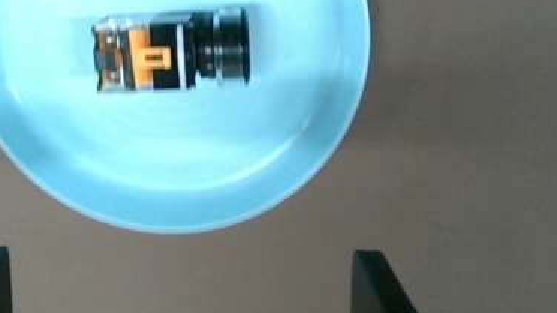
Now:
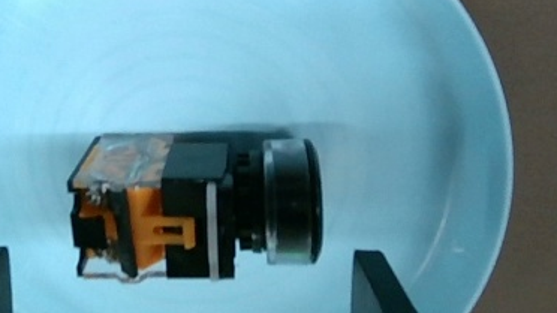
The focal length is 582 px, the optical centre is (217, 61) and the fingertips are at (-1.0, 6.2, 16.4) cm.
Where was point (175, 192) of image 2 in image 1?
[158, 31]
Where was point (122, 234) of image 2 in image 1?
[125, 62]
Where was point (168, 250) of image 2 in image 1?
[154, 72]
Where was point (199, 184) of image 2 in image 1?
[172, 25]
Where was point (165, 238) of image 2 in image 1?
[152, 64]
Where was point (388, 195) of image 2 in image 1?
[299, 52]
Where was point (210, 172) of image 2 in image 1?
[179, 20]
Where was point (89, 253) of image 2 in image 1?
[104, 76]
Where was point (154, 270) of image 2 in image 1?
[146, 85]
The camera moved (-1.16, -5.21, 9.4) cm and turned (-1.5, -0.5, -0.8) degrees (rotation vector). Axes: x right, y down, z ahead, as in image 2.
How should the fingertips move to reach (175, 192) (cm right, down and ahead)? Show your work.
Same point in image 1: (158, 31)
Lens distortion: small
With the camera's turn undone = (158, 31) rotated by (1.5, 0.5, 0.8) degrees = (164, 15)
Parallax in y = 15 - 192 = -177 px
Pixels from centre = 15 - 61 = -46 px
Depth = (focal length * move down - pixels from centre * move ahead) / parallax = (582 * (-5.21) - (-46) * 9.4) / (-177) = (-3032.22 - (-432.4)) / (-177) = -2599.82 / (-177) = 14.7 cm
Right of the camera = (x - centre x) * depth / focal length = (175 - 217) * 14.7 / 582 = -1.1 cm
Down from the camera = (y - centre y) * depth / focal length = (192 - 61) * 14.7 / 582 = 3.3 cm
From the fingertips = (right, down, depth) - fingertips = (-1.1, 3.3, 14.7) - (-1.0, 6.2, 16.4) = (-0.1, -2.9, -1.7) cm
Between the fingers? no
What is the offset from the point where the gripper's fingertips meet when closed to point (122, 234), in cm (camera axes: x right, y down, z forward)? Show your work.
Same point in image 1: (125, 62)
Lens distortion: small
With the camera's turn undone = (125, 62) rotated by (1.5, 0.5, 0.8) degrees = (130, 46)
Parallax in y = 46 - 234 = -188 px
Pixels from centre = 46 - 61 = -15 px
Depth = (focal length * move down - pixels from centre * move ahead) / parallax = (582 * (-5.21) - (-15) * 9.4) / (-188) = (-3032.22 - (-141)) / (-188) = -2891.22 / (-188) = 15.4 cm
Right of the camera = (x - centre x) * depth / focal length = (122 - 217) * 15.4 / 582 = -2.5 cm
Down from the camera = (y - centre y) * depth / focal length = (234 - 61) * 15.4 / 582 = 4.6 cm
From the fingertips = (right, down, depth) - fingertips = (-2.5, 4.6, 15.4) - (-1.0, 6.2, 16.4) = (-1.5, -1.6, -1.0) cm
Between the fingers? maybe
